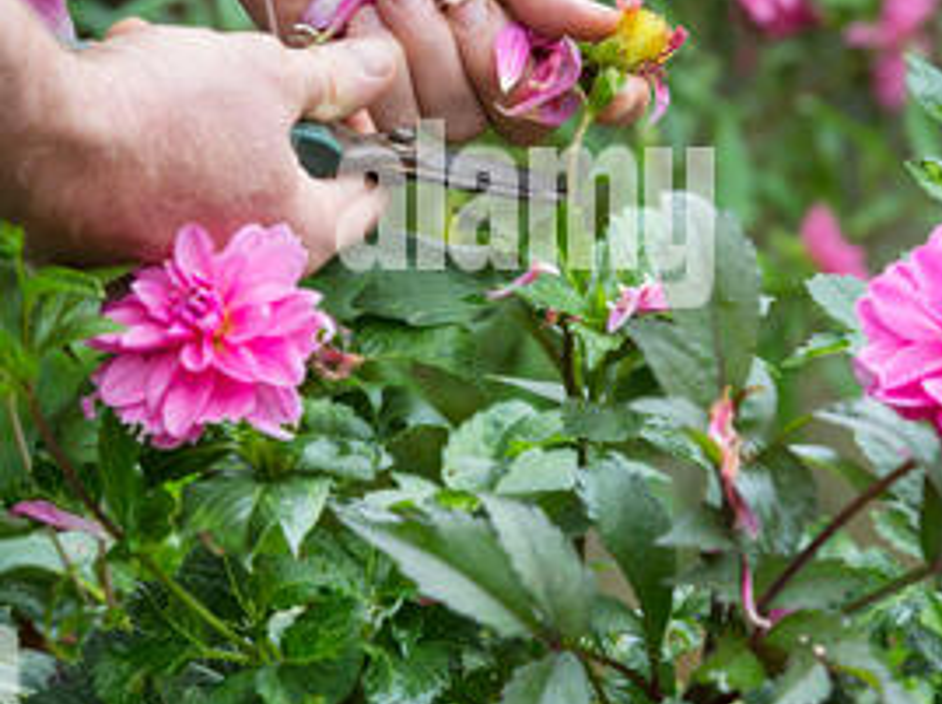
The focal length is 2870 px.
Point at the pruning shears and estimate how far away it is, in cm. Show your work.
Position in the image: (421, 162)
Endpoints: (292, 141), (565, 187)
Span in pixels = √((565 - 292)² + (187 - 141)²) = 277 px
Real span ≈ 7.5 cm
Distance = focal length × real span / span in pixels = 2870 × 7.5 / 277 = 77.7 cm
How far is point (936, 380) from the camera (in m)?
0.63
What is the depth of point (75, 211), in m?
0.70
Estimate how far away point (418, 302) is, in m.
0.71
